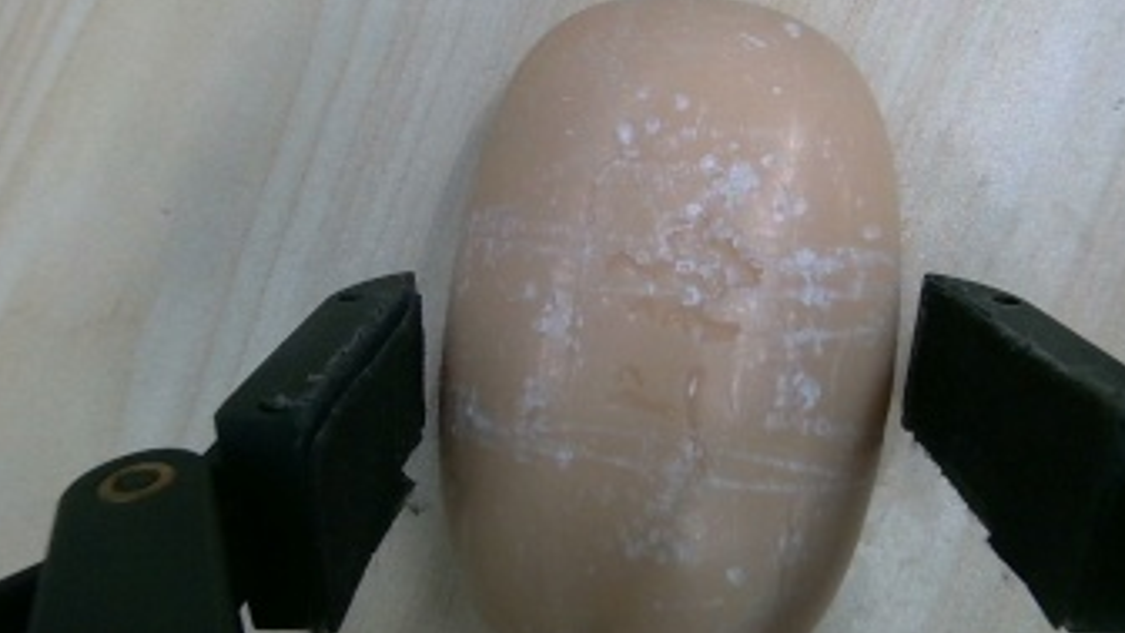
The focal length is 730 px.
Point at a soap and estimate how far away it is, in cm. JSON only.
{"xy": [674, 316], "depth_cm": 8.4}
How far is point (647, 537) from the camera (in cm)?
8.5
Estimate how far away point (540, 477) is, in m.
0.084
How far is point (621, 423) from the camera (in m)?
0.085
